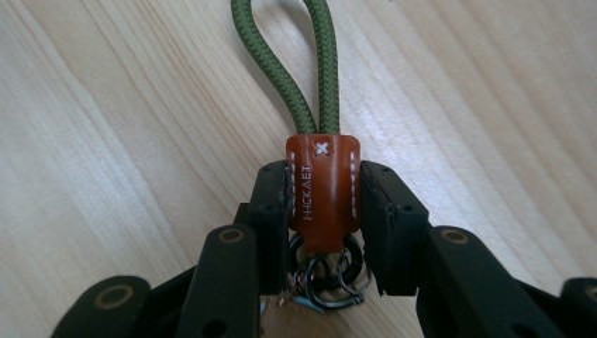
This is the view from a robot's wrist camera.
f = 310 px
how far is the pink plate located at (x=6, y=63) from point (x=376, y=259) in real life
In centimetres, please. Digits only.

Not visible.

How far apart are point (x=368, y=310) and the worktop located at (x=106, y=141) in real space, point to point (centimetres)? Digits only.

12.3

